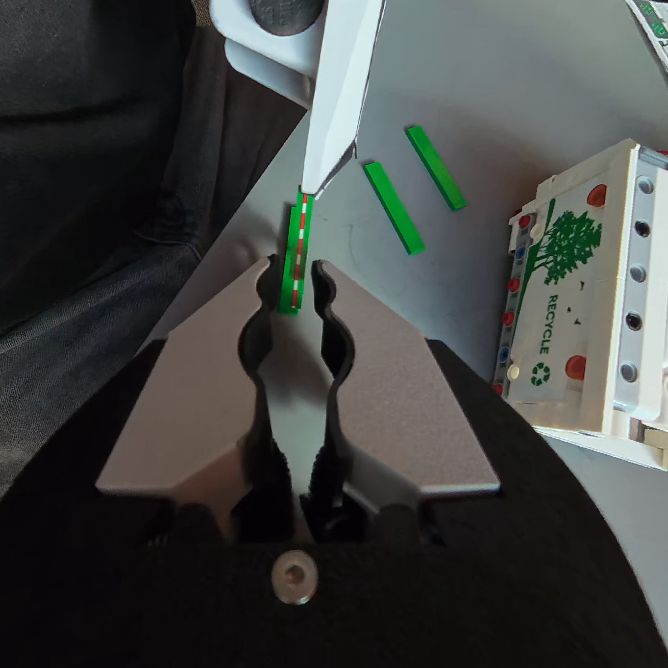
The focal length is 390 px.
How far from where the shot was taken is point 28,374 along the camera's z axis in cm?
25.1

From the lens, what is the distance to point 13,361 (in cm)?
24.7

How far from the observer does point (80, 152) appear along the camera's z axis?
0.18 metres

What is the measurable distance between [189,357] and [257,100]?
32.4 centimetres

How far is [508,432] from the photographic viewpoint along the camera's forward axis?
78mm

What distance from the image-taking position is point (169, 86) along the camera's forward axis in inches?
9.32

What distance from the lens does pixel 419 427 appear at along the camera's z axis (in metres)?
0.08

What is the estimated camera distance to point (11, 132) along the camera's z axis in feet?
0.48

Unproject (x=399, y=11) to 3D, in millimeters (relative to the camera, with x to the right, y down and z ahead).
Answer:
(37, -188, 218)

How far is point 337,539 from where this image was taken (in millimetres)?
145

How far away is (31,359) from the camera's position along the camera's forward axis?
25.1 cm

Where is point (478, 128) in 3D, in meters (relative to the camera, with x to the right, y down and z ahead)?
(0.077, -0.113, 0.213)

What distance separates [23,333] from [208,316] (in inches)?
8.61

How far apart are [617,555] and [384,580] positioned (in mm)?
34

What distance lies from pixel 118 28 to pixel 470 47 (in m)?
0.20

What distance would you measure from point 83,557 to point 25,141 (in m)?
0.18

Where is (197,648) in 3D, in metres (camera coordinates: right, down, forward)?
(-0.015, 0.034, 0.045)
